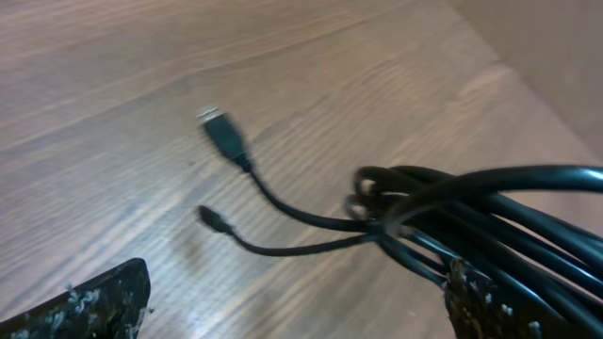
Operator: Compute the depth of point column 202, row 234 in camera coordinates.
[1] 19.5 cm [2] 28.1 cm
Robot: 2
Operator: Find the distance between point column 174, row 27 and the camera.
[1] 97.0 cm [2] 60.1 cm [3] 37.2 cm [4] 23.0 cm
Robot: 3
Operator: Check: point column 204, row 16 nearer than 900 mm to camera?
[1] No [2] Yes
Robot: 2
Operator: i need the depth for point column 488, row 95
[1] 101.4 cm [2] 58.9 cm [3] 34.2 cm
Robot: 2
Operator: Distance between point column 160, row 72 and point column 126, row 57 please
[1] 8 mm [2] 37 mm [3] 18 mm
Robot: 2
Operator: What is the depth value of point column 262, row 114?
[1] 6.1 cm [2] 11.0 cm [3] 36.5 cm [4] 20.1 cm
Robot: 3
